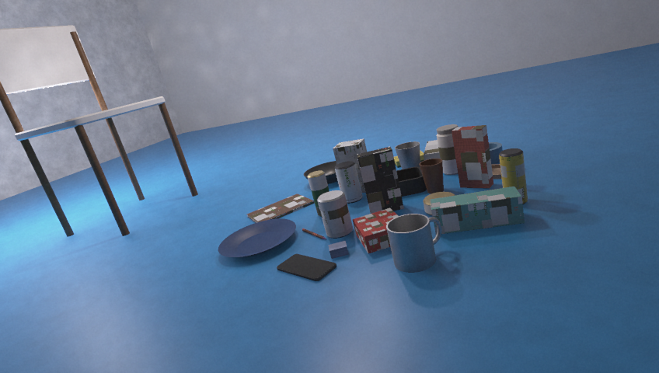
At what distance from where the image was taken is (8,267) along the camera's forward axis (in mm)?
1502

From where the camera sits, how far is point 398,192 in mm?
1111

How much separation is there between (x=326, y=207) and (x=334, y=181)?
48.1 cm

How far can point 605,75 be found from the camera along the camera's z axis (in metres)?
2.13

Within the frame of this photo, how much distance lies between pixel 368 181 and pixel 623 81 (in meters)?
1.60

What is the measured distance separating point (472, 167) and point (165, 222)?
1144 mm

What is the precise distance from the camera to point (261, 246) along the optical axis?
110.9 cm

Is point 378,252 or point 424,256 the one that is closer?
point 424,256

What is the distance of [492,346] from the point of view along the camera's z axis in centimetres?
58.2

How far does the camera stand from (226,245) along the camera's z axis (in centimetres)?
115.0

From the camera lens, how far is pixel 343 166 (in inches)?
48.56

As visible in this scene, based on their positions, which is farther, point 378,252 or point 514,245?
point 378,252

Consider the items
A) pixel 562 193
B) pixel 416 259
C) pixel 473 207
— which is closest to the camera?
pixel 416 259

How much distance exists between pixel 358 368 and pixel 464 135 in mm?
726

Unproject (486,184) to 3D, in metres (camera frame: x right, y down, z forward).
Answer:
(0.440, -0.005, 1.116)

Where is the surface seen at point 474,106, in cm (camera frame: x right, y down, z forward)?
(79.7, -43.8, 219.9)

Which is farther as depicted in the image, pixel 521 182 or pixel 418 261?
pixel 521 182

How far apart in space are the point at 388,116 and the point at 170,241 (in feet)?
5.37

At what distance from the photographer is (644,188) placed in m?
0.91

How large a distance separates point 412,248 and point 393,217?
191 mm

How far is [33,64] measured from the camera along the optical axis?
164.1cm

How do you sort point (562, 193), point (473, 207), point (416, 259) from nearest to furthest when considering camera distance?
1. point (416, 259)
2. point (473, 207)
3. point (562, 193)

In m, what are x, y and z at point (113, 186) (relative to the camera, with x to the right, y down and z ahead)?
(-1.413, -0.003, 2.608)
